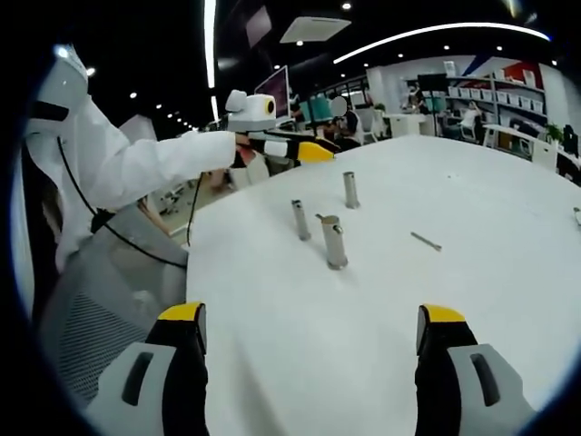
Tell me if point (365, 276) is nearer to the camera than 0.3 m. yes
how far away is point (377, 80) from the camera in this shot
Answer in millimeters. 4389 mm
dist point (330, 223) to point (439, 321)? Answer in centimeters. 14.3 cm
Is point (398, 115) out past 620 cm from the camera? no
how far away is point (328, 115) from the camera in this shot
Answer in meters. 1.751 m
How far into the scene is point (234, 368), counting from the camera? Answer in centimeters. 13.6 cm
